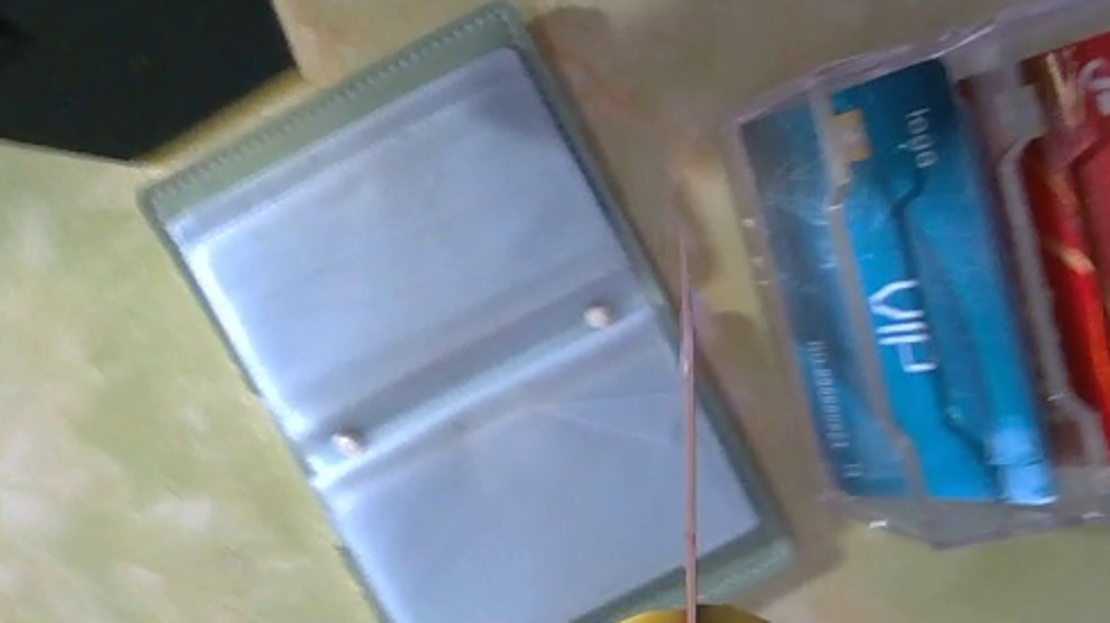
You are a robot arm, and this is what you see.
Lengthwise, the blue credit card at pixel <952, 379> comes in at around 9 cm.
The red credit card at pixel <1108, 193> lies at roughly 17 cm from the camera.
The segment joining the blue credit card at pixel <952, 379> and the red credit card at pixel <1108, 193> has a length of 5 cm.
